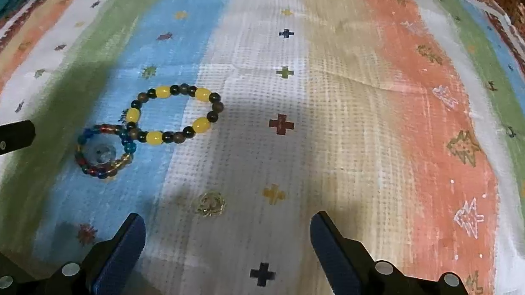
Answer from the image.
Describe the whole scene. A cloth with blue, white, green, cream and orange stripes, printed with small crosses, stars and tree shapes, covers the surface. Two beaded bracelets lie touching each other on the left, with a small shiny gold-coloured item nearer the middle. The dark jaws of a gripper reach in from the bottom edge, and another dark object pokes in at the left edge.
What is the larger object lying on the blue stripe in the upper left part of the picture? It is a beaded bracelet with yellow, black and brown beads.
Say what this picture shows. Two beaded bracelets and a small shiny gold-coloured item lie on a striped, patterned cloth in front of a robot gripper.
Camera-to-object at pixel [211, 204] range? 0.182 metres
